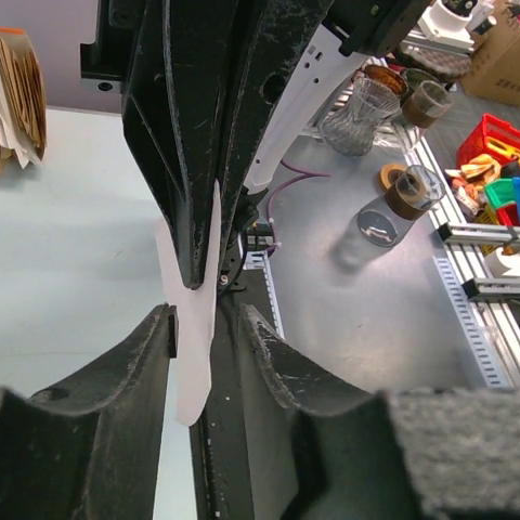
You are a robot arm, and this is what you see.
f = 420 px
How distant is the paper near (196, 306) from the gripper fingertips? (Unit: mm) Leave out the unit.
29
